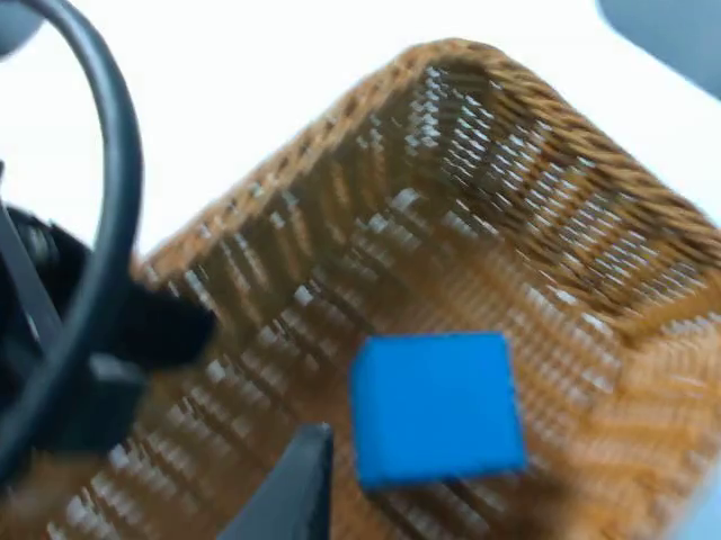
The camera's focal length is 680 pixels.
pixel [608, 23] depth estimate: 50 cm.
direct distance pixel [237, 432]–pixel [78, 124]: 24 cm.
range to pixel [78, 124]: 45 cm.
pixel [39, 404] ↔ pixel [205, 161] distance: 34 cm.
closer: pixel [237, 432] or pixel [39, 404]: Pixel [39, 404].
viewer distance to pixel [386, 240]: 39 cm.
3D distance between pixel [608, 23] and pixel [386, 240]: 25 cm.
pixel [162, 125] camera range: 45 cm.
